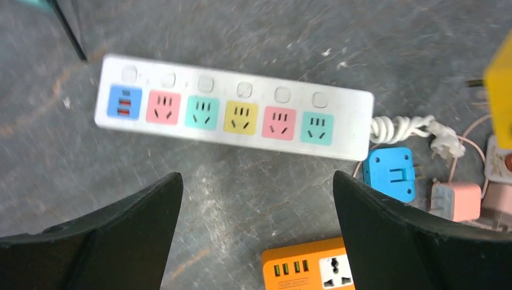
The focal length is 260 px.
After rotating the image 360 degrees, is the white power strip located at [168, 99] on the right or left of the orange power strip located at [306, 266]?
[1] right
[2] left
[2]
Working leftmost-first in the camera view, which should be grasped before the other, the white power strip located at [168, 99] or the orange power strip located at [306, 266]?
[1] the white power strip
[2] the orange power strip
[1]
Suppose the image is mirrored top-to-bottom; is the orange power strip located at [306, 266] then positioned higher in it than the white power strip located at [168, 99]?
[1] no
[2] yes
[2]
